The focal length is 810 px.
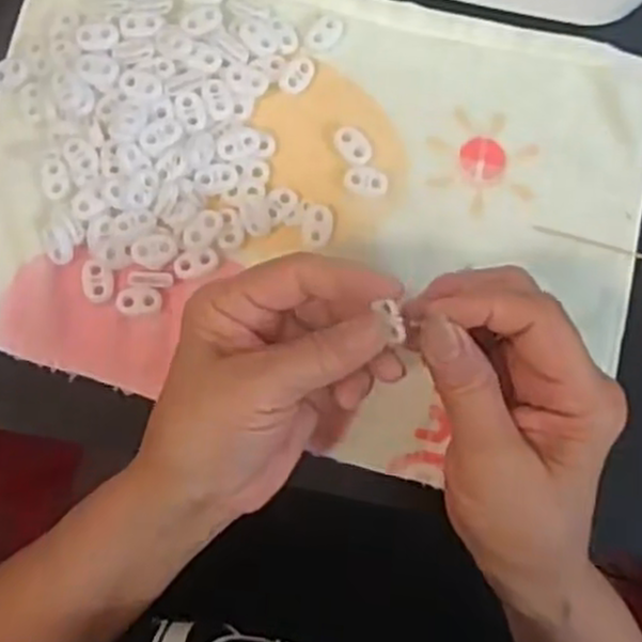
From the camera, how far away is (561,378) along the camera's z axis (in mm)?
310

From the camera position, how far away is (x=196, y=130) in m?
0.399

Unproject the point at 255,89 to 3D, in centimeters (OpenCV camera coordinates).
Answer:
(-3.5, -12.0, 40.8)

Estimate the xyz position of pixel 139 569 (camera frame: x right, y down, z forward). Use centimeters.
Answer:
(-7.8, 10.4, 34.0)

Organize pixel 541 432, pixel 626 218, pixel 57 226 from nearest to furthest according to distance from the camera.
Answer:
pixel 541 432 < pixel 57 226 < pixel 626 218

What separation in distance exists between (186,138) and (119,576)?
0.685 ft

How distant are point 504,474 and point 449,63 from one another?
225mm

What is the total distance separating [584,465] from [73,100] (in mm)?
284

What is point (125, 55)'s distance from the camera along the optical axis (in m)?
0.400

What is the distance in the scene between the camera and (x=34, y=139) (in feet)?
1.299

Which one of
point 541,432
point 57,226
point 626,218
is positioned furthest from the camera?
point 626,218

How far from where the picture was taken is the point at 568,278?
0.416 meters

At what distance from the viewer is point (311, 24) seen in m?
0.422

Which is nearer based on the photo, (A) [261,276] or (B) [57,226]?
(A) [261,276]

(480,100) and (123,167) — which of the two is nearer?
(123,167)

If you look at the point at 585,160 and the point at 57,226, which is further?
the point at 585,160

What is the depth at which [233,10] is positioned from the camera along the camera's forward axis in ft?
1.363

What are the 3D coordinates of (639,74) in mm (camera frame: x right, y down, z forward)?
(163, -130, 437)

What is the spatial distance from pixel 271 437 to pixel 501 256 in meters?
0.165

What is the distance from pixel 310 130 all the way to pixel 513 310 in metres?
0.162

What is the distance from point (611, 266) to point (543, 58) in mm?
115

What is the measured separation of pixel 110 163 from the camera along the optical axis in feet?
1.290

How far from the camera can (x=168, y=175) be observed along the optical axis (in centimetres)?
39.1
